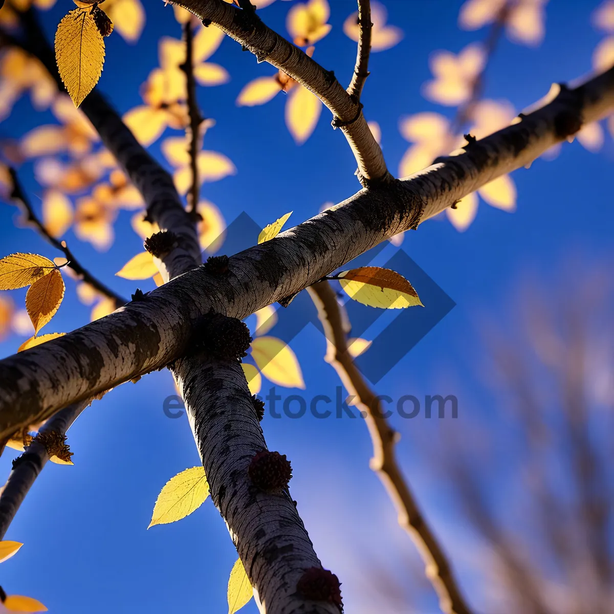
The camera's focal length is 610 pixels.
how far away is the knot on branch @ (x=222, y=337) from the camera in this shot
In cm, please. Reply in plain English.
Judging by eye, the knot on branch @ (x=222, y=337) is 29.3 cm from the camera.
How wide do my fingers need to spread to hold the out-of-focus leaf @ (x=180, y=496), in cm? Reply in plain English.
Side to side, the width of the out-of-focus leaf @ (x=180, y=496) is about 2.2 cm.
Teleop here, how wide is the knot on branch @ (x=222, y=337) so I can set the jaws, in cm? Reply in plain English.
A grasp on the knot on branch @ (x=222, y=337) requires a jaw opening of about 2.8 cm.
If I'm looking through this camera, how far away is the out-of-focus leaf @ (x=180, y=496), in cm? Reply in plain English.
Looking through the camera, the out-of-focus leaf @ (x=180, y=496) is about 33.9 cm away.
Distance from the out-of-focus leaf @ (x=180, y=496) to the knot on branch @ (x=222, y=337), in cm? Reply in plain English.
Straight-line distance, the knot on branch @ (x=222, y=337) to the out-of-focus leaf @ (x=180, y=496): 10.6 cm.
